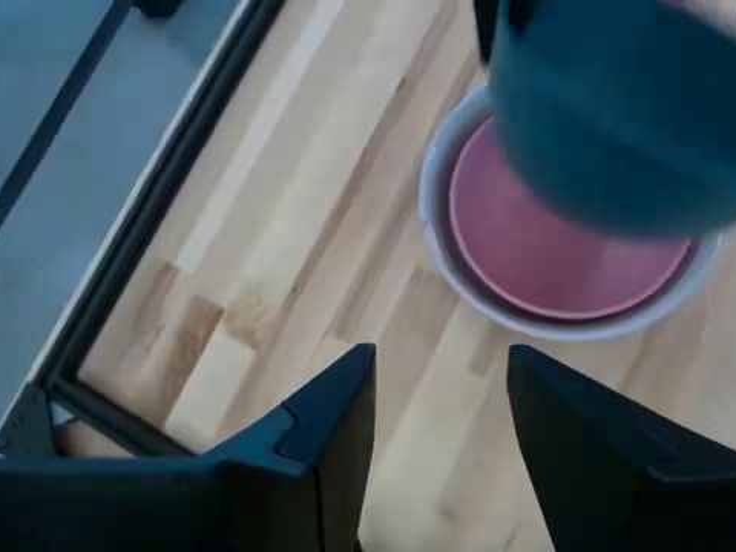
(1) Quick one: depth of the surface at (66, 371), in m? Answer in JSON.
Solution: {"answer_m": 0.439}
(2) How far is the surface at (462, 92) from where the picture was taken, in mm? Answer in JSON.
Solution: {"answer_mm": 426}
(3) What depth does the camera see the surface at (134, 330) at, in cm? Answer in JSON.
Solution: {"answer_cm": 44.5}
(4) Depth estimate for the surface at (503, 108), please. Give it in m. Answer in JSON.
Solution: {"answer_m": 0.209}
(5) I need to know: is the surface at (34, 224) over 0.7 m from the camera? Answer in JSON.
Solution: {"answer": true}
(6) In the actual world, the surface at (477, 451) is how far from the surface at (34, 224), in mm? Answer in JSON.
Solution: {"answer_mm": 1567}
